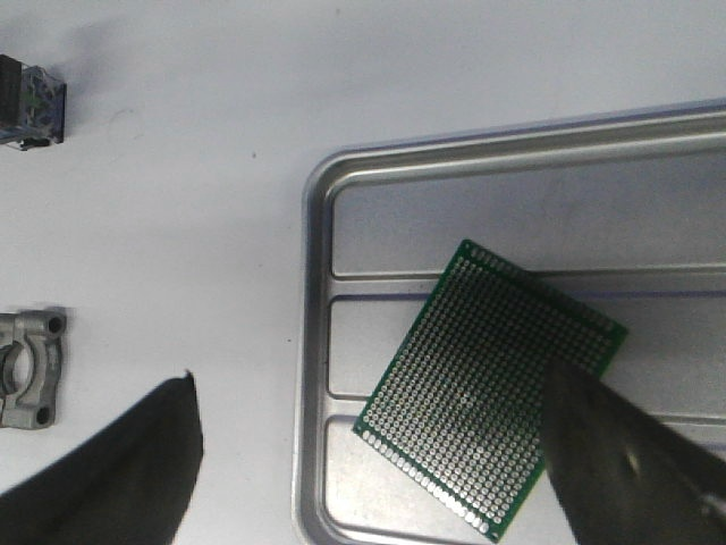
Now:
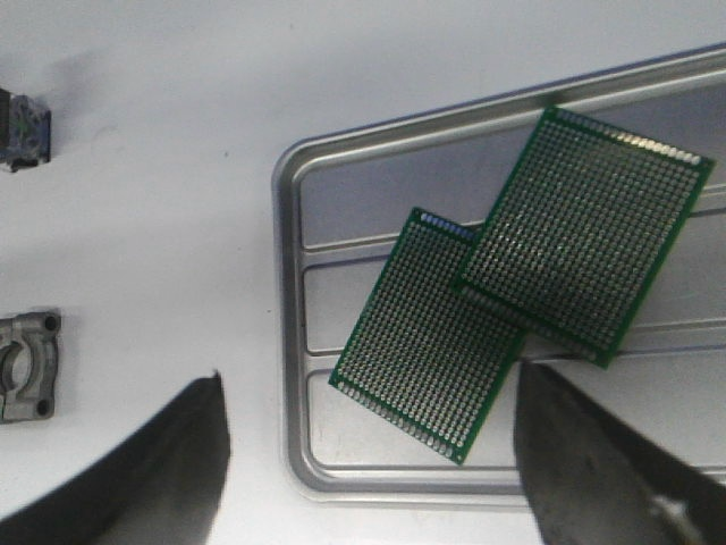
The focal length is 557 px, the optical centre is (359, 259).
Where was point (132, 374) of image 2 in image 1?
[138, 389]
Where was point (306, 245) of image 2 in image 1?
[336, 272]
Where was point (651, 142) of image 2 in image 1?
out of view
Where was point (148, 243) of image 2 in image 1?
[162, 246]
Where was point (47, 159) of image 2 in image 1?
[59, 140]
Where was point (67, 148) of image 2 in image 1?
[82, 129]
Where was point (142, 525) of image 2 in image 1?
on the gripper
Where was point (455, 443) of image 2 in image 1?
[492, 518]
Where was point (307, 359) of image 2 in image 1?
[328, 401]
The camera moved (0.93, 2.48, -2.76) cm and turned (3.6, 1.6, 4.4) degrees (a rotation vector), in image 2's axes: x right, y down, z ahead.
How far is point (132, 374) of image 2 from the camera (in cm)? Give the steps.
In image 1: (138, 389)
Lens distortion: small
With the camera's turn undone = (138, 389) rotated by (-3.6, -1.6, -4.4) degrees = (128, 446)
Parallax in y = 446 - 374 = 72 px
Pixels from centre = 446 - 259 = 187 px
Depth = (focal length × move down - pixels from centre × move ahead) / parallax = (557 × 2.48 - 187 × (-2.76)) / 72 = (1381.36 - (-516.12)) / 72 = 1897.48 / 72 = 26.4 cm
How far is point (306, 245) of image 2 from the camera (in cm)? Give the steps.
In image 1: (336, 272)
Lens distortion: small
With the camera's turn undone = (336, 272) rotated by (-3.6, -1.6, -4.4) degrees = (323, 309)
Parallax in y = 309 - 245 = 64 px
Pixels from centre = 309 - 259 = 50 px
Depth = (focal length × move down - pixels from centre × move ahead) / parallax = (557 × 2.48 - 50 × (-2.76)) / 64 = (1381.36 - (-138)) / 64 = 1519.36 / 64 = 23.7 cm
